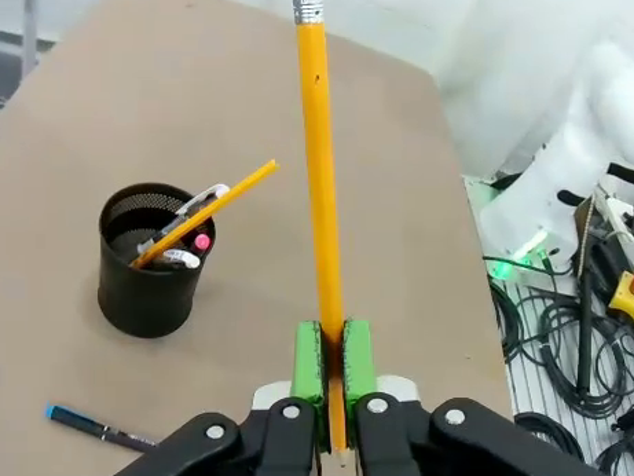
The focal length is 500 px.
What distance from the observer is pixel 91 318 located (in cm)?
37.3

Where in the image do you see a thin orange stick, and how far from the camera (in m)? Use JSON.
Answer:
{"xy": [211, 209], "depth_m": 0.347}

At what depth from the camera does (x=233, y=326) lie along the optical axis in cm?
42.2

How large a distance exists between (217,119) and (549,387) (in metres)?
0.638

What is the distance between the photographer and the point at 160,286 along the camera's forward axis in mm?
333

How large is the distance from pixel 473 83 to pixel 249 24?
1.414m

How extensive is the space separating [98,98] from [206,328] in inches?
12.11

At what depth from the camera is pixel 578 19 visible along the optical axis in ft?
5.423

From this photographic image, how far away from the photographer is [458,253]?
595 mm

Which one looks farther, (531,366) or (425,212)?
(531,366)

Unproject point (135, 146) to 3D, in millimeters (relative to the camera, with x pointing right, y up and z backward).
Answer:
(-194, 97, -504)

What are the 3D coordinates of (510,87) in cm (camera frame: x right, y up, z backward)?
(81.2, 62.2, -191.1)

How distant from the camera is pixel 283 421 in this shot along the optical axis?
0.103 meters

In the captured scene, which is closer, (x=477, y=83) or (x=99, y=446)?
(x=99, y=446)

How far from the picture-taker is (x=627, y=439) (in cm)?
68.1

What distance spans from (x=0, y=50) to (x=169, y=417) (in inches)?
82.63

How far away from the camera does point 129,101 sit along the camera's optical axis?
542mm

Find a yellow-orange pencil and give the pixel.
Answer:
(317, 156)
